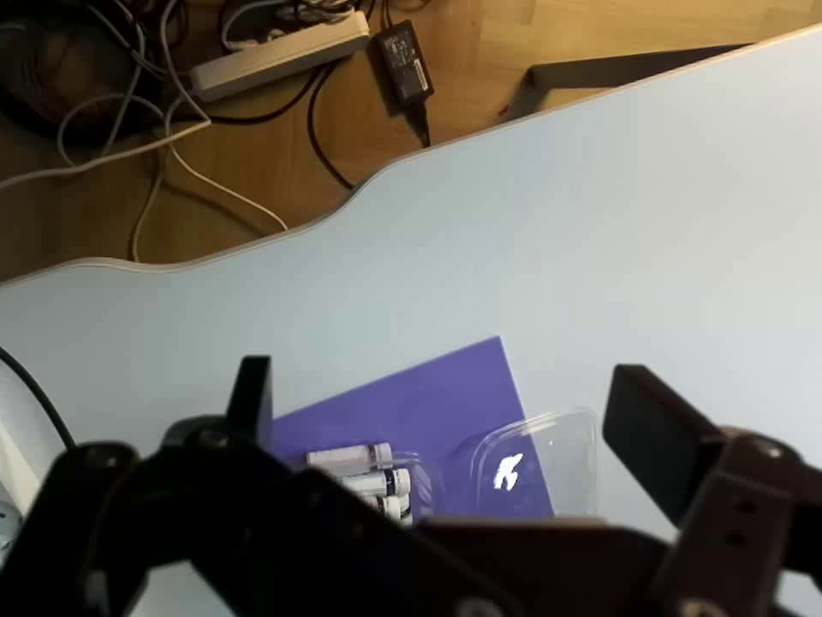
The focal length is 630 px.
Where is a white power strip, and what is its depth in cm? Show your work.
Pixel: (319, 44)
Opposite edges: (194, 86), (368, 27)
Apparent size = sqrt((368 - 194)^2 + (86 - 27)^2) = 184 px
True size: about 31.0 cm
Depth = focal length * true size / apparent size = 630 * 31.0 / 184 = 106.1 cm
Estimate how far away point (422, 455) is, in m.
0.582
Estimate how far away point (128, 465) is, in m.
0.107
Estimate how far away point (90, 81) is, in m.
1.102
